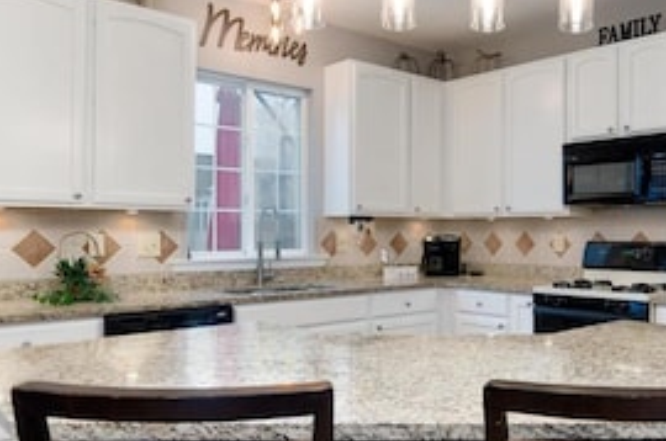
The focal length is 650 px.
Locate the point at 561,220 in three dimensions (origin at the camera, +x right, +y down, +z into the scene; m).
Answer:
(1.61, 0.00, 4.31)

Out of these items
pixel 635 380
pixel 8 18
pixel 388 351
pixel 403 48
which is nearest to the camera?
pixel 635 380

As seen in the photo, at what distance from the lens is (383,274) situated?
15.0 feet

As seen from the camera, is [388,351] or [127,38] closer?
[388,351]

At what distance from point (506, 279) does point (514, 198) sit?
67 centimetres

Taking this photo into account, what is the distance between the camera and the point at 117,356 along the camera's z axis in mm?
1758

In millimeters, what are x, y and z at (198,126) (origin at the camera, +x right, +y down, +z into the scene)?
(-757, -559, 4152)

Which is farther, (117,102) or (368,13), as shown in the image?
(368,13)

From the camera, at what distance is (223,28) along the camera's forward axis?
4171mm

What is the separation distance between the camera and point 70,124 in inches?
132

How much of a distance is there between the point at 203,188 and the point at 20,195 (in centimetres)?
111

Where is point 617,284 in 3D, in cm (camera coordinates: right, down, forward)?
(174, 39, 366)

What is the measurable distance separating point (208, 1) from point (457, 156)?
190cm

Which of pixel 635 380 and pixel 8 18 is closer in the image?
pixel 635 380

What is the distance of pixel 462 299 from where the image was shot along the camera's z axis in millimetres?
4182

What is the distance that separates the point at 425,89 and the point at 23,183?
261cm

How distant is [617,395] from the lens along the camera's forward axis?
77 cm

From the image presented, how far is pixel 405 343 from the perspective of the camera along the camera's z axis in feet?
5.78

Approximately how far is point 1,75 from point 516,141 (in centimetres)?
285

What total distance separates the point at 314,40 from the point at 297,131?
0.63m

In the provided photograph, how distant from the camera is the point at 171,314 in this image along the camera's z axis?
3211 millimetres

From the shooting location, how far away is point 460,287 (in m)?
4.18

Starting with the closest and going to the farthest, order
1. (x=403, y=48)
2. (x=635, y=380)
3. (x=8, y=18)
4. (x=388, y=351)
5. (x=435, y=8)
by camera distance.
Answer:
1. (x=635, y=380)
2. (x=388, y=351)
3. (x=8, y=18)
4. (x=435, y=8)
5. (x=403, y=48)
